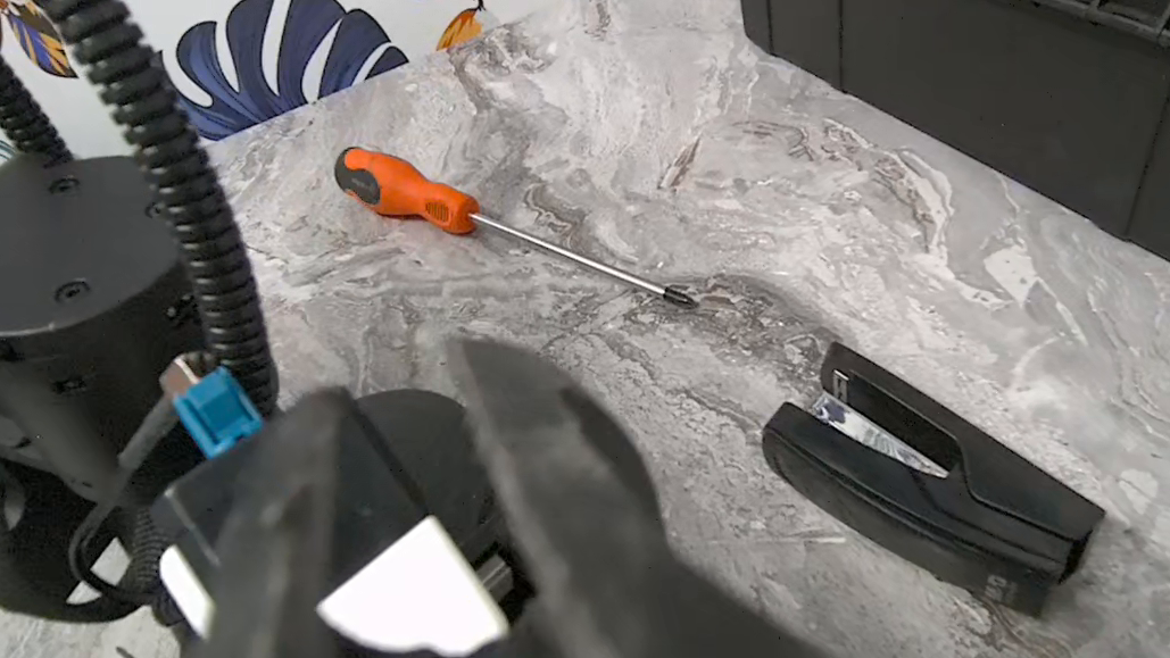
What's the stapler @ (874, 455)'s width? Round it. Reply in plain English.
A gripper closing on the stapler @ (874, 455) needs an opening of about 2in.
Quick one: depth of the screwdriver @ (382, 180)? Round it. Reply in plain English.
The screwdriver @ (382, 180) has a depth from the camera of 18in.
